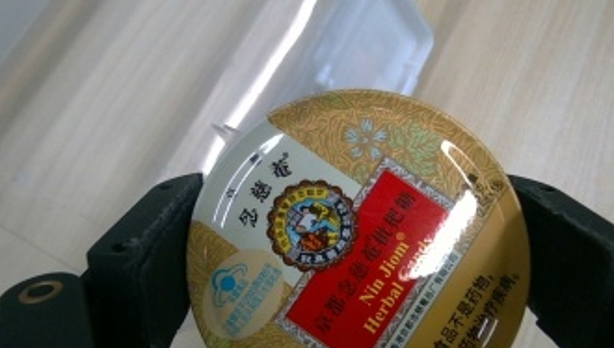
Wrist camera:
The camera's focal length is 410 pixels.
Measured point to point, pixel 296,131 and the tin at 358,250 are 0.026 meters apart.
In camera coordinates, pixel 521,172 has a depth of 0.228 meters.
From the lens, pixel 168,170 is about 0.241 meters away.
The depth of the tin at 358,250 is 0.077 meters.
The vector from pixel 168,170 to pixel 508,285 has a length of 0.205 meters.
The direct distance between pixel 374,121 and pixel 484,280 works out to 0.037 meters.
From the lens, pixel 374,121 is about 0.079 meters away.
